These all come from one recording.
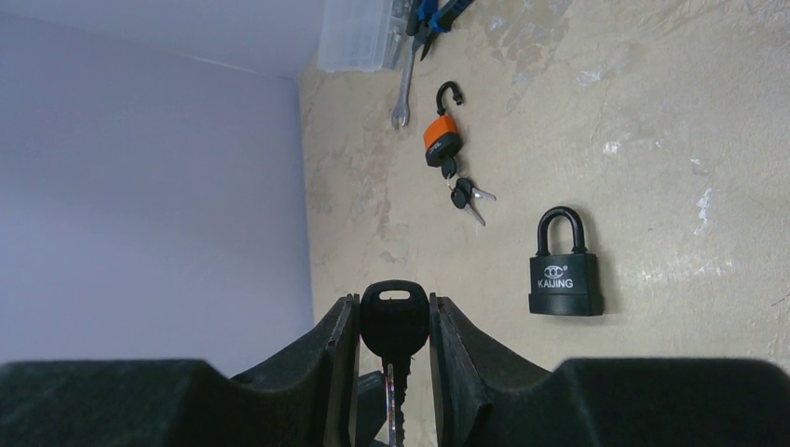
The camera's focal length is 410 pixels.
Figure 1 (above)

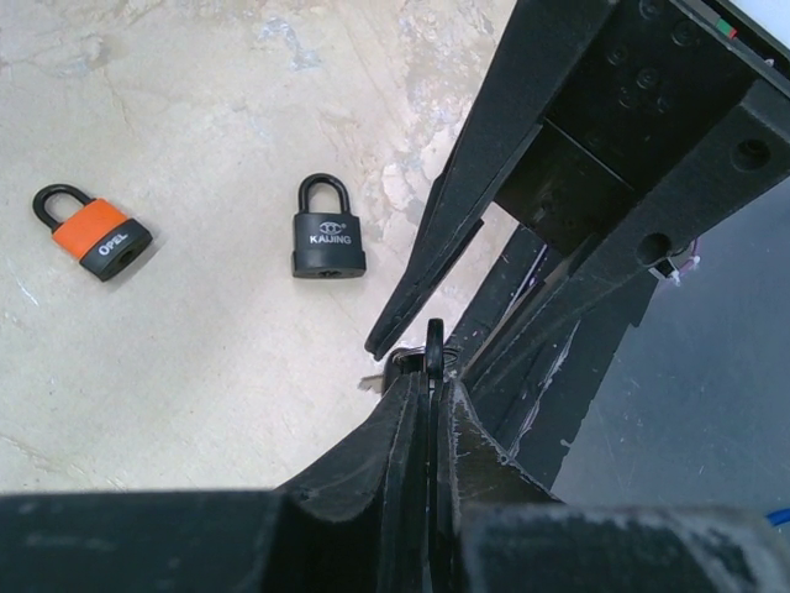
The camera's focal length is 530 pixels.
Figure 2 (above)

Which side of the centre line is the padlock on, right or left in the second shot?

Left

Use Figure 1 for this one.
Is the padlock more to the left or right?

Right

